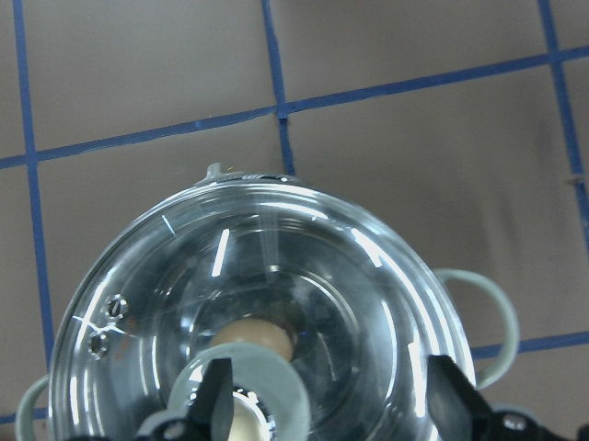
In the tool frame, where vertically is the lid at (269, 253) compared with the gripper's line of pointing? Reply in plain English.
Answer:
0.021 metres up in the wrist view.
The lid sideways from the fingers: how far? Reply in plain English.
Answer:
0.032 metres to the left, approximately.
How much reach is still needed along the approach axis to get level with the lid? Reply in plain English.
Answer:
0.150 metres or so.
